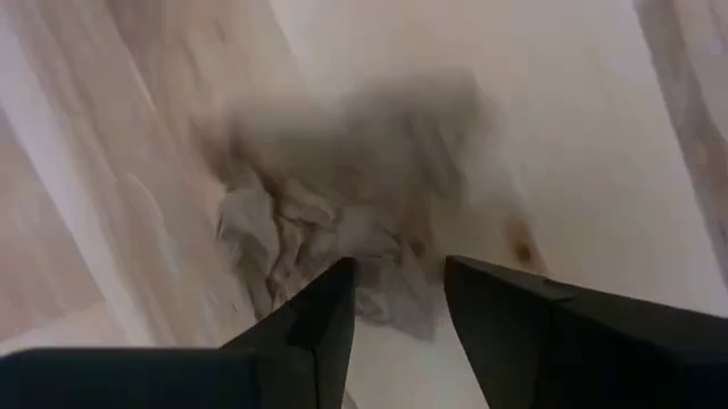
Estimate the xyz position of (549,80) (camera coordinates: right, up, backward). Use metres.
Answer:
(0.049, 0.034, -0.098)

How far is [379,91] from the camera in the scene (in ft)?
0.326

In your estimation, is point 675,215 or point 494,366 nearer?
point 494,366

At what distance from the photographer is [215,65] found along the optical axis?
0.328 feet

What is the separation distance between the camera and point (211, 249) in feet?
0.354

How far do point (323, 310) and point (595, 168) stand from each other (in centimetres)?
8.3

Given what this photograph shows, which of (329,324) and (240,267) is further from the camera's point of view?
(240,267)

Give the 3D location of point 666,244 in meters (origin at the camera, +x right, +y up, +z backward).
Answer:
(0.085, -0.011, -0.103)

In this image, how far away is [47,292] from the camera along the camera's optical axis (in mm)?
112

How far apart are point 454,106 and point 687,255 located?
0.079 m

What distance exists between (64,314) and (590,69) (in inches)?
6.64

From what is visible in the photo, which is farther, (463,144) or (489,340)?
(463,144)

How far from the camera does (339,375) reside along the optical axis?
0.279 feet

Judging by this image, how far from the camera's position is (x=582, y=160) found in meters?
0.100

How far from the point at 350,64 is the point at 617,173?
0.258 feet

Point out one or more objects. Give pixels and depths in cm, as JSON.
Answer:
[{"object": "crumpled brown paper towel", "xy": [330, 238], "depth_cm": 10.6}]

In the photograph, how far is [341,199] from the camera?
4.10 inches

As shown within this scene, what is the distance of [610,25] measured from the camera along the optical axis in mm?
95
